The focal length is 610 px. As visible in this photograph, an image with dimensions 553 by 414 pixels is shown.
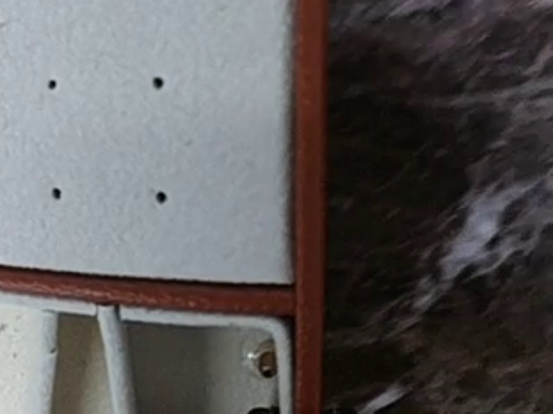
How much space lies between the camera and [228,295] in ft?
0.257

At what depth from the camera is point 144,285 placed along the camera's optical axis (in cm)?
8.0

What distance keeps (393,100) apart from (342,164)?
0.55 inches

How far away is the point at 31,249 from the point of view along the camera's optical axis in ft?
0.259

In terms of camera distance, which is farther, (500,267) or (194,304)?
(500,267)

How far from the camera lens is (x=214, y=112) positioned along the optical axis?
0.237 feet

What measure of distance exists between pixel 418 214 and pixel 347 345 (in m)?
0.028

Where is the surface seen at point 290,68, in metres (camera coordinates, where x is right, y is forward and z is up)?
(0.002, 0.071, 0.016)

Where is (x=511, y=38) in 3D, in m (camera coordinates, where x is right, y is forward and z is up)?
(0.041, 0.097, 0.028)

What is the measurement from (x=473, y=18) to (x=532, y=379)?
71 mm

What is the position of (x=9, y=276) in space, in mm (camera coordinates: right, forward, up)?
(-38, 81, -11)

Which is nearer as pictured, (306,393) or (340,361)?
(306,393)

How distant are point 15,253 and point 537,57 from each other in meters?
0.090

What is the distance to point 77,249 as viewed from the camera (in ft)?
0.256

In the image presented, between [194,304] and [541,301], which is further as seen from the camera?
[541,301]

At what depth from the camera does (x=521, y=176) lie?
4.04 inches

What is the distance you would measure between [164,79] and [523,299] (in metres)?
0.078

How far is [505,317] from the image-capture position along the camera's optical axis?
109 mm

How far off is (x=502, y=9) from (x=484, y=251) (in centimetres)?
4.3

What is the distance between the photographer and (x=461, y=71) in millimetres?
99

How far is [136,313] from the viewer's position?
0.081m
